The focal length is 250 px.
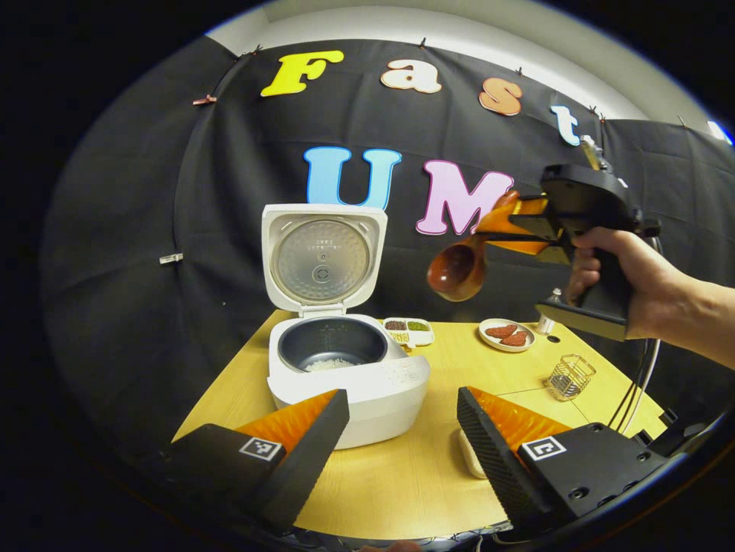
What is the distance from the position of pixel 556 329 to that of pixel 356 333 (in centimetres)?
83.2

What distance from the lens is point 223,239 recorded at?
2.517ft

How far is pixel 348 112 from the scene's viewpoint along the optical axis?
2.132ft

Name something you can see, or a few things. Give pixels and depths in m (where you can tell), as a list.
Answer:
- rice cooker (347, 376): 0.288 m
- divided dish (408, 331): 0.722 m
- tabletop (436, 475)
- plate (507, 334): 0.695 m
- wooden spoon (458, 269)
- wire chopstick holder (570, 377)

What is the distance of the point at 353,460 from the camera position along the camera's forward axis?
28.7 cm

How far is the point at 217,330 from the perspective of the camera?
33.41 inches

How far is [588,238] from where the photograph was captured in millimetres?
149

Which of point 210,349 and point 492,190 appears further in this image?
point 210,349

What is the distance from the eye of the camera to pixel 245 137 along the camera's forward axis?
66.0 centimetres

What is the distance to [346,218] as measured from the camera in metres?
0.437

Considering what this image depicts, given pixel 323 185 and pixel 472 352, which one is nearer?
pixel 472 352

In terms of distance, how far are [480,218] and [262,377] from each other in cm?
84.9

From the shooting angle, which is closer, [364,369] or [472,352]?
[364,369]

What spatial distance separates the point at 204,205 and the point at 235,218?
0.162m

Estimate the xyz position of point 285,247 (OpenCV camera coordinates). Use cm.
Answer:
(-15.1, -5.9, 42.8)

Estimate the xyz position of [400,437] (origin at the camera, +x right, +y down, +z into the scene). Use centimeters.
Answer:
(4.7, 32.2, 34.2)

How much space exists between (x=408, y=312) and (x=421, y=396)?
1.858 ft

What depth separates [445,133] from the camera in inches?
26.51
